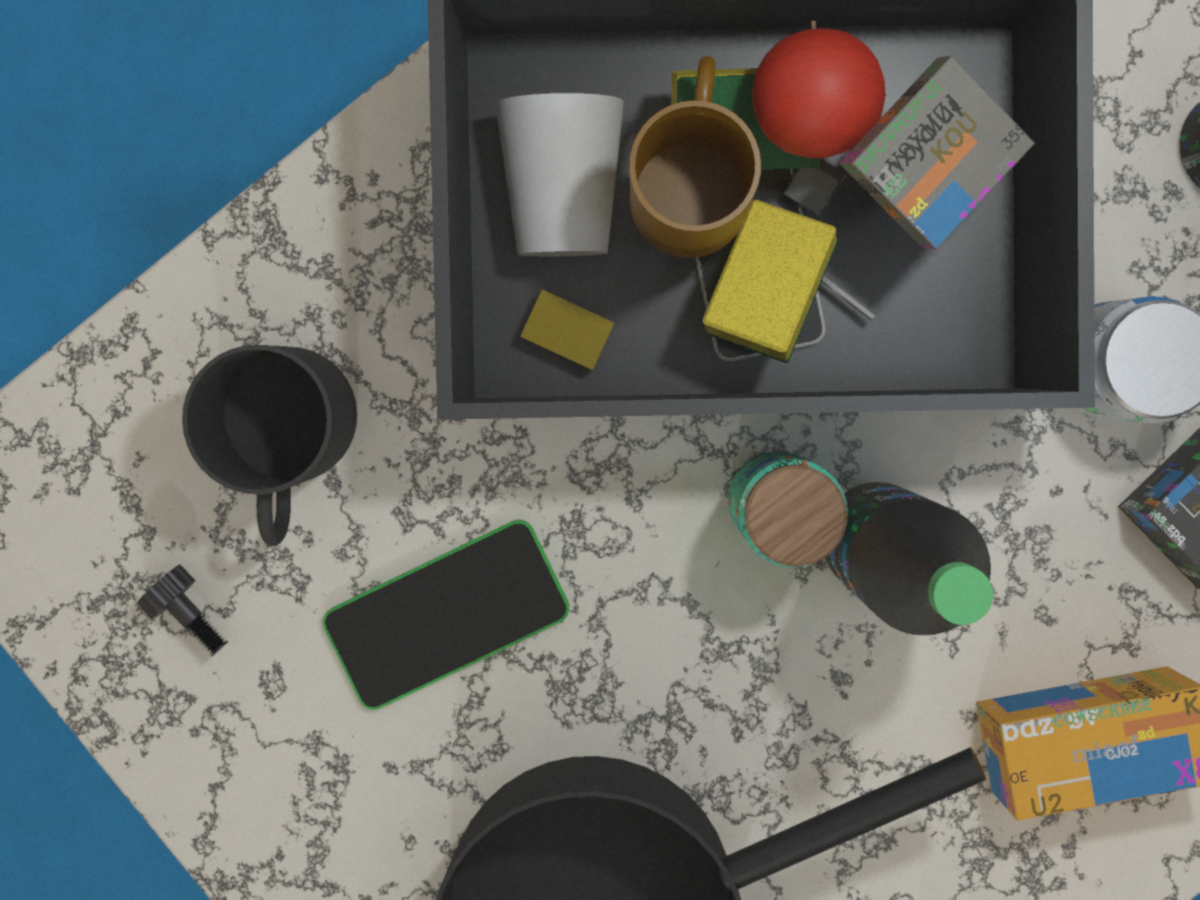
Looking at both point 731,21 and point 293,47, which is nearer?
point 731,21

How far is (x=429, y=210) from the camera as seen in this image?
3.957ft

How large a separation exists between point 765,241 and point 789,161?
0.193ft

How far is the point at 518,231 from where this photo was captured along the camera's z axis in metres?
1.149

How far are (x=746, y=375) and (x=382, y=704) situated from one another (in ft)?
1.083

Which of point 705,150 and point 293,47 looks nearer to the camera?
point 705,150

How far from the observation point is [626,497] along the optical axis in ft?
3.984

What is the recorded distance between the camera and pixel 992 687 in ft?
3.998

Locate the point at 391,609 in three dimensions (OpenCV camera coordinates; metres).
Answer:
(-0.140, 0.107, 1.211)

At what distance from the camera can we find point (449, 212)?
1045mm

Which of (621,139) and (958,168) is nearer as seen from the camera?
(958,168)

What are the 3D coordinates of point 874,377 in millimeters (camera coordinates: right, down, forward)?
(184, -49, 1206)

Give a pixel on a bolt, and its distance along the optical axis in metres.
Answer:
(180,607), 1.193 metres

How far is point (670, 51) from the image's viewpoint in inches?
47.12

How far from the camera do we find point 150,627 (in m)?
1.221

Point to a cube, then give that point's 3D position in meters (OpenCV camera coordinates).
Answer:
(815, 186), at (0.139, -0.170, 1.161)

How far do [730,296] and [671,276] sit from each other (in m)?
0.106

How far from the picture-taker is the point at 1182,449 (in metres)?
1.198

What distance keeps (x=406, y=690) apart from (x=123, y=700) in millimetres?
194
